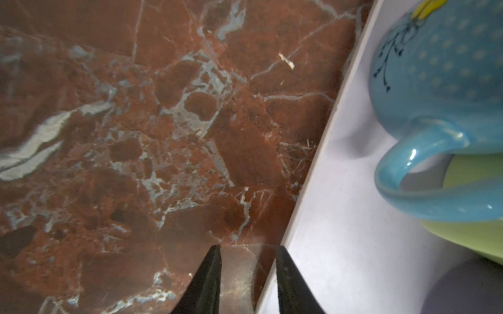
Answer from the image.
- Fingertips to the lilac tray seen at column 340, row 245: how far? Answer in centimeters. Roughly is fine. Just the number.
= 6
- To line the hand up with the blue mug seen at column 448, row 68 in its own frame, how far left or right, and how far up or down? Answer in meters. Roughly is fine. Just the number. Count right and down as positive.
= [0.08, -0.09]
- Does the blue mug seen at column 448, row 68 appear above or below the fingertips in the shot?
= above
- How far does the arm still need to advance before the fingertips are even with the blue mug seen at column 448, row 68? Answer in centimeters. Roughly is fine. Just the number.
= 2
